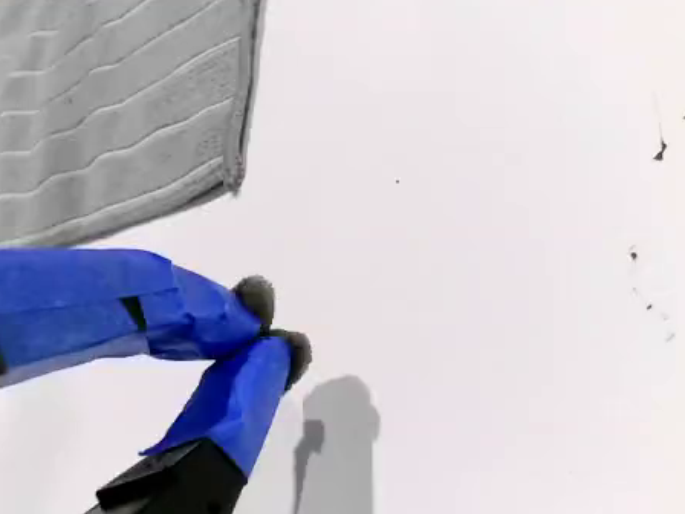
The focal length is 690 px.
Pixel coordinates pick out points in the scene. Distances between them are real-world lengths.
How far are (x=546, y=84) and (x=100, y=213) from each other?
0.582 feet

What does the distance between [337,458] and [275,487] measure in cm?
1.9

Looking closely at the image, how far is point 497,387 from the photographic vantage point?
0.448 feet

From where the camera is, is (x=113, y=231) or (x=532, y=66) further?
(x=113, y=231)

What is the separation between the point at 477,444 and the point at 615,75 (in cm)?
8.1

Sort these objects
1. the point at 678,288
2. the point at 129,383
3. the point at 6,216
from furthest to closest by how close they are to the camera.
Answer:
the point at 6,216
the point at 129,383
the point at 678,288

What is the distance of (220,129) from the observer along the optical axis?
23.0cm

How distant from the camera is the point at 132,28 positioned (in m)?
0.308

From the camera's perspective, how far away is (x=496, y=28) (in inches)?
6.74

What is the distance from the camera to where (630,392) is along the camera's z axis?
12.1cm

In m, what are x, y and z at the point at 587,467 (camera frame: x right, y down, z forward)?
(0.043, 0.037, 0.121)

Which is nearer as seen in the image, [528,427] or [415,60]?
[528,427]

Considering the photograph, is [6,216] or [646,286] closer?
[646,286]

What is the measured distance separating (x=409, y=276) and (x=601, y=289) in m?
0.045

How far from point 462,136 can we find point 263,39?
10.2cm

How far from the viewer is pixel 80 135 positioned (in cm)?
30.2

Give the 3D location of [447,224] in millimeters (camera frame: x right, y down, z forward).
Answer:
(24, -8, 159)

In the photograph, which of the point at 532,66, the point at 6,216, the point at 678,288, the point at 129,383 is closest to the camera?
the point at 678,288

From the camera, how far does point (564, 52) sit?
15.6cm

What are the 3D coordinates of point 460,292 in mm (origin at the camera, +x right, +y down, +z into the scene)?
(26, 8, 150)

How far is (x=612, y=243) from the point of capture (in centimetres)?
13.3

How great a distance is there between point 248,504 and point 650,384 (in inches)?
3.83

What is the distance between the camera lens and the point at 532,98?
15.7 cm
